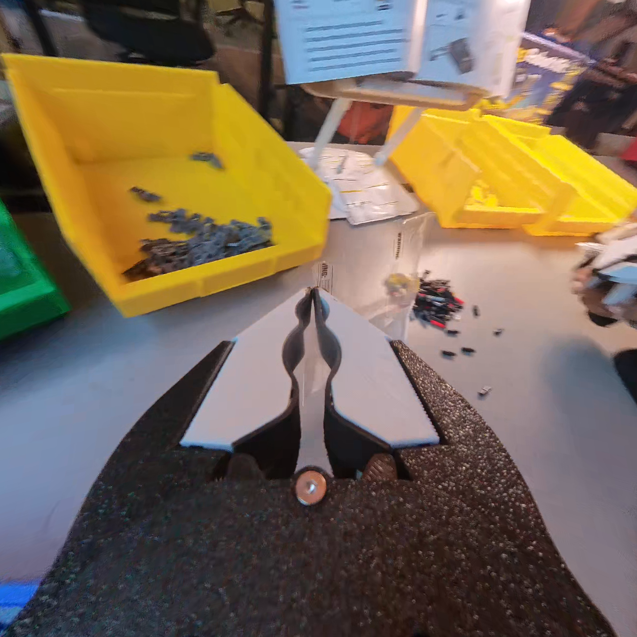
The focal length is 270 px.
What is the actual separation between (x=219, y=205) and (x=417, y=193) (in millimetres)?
381

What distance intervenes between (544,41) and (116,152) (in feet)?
2.62

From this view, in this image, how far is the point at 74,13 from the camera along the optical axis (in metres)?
2.31

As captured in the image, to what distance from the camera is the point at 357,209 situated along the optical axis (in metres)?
0.43

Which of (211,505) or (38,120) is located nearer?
(211,505)

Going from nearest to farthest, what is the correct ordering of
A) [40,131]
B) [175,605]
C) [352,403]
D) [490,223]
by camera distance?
[175,605]
[352,403]
[40,131]
[490,223]

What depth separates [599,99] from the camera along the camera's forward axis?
9.183 ft

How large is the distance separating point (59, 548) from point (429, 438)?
0.773 ft

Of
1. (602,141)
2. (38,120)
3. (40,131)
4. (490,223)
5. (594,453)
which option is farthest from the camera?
(602,141)

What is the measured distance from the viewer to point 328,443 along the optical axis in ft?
0.28

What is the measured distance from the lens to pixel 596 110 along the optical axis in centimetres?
287.6

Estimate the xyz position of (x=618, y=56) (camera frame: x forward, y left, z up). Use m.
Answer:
(3.416, -3.836, 3.352)

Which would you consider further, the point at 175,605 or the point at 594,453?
the point at 594,453

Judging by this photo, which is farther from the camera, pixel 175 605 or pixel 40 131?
pixel 40 131

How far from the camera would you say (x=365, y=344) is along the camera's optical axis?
0.10 m

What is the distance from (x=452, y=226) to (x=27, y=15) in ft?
6.39

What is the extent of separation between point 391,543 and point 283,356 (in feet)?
0.19

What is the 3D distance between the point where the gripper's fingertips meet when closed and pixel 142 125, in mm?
394

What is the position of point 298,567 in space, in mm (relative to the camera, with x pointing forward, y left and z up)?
(42, 3, -39)

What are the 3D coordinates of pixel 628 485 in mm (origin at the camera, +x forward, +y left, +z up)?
(278, -323, -174)

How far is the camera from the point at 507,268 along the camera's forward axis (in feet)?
1.50

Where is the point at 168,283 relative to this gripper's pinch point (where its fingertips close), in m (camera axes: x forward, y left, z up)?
(0.071, 0.126, 0.015)

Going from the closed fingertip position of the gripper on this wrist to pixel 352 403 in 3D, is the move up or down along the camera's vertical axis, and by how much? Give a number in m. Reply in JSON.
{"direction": "down", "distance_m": 0.038}

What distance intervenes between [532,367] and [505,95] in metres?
0.38

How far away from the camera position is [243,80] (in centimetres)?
240.3

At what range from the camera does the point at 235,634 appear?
0.120 feet

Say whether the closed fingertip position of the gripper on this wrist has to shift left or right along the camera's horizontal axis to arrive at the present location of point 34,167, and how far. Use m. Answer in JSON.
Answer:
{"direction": "left", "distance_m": 0.322}
